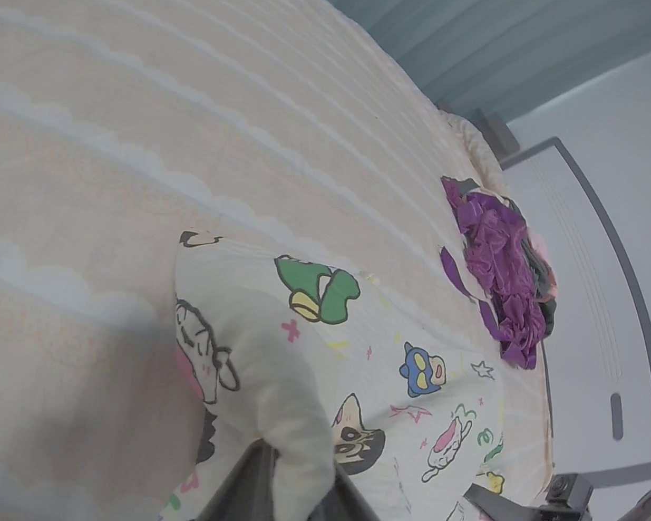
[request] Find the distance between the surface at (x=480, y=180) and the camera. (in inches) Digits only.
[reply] 38
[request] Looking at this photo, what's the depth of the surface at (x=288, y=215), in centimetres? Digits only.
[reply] 18
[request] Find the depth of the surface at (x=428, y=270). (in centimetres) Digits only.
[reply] 31
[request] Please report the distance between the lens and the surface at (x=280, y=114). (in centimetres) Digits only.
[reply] 22
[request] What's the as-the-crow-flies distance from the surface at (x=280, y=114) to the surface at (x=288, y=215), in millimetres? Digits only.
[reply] 110
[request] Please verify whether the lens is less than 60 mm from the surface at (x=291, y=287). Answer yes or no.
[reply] No.
